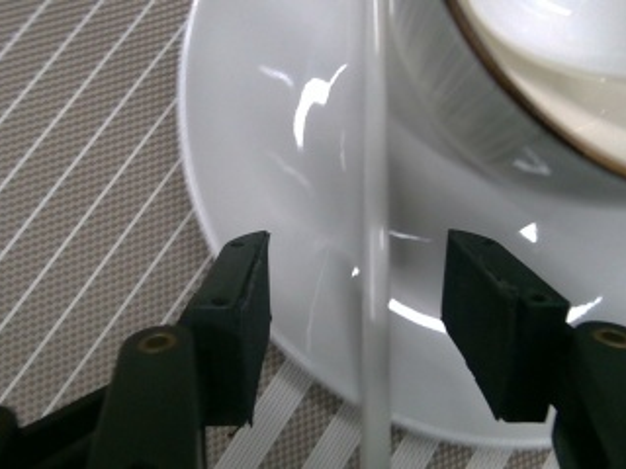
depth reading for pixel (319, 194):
0.104 meters
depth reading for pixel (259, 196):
0.120 meters
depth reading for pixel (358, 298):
0.100 meters
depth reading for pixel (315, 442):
0.131 meters
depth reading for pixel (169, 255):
0.133 meters
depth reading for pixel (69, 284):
0.129 meters
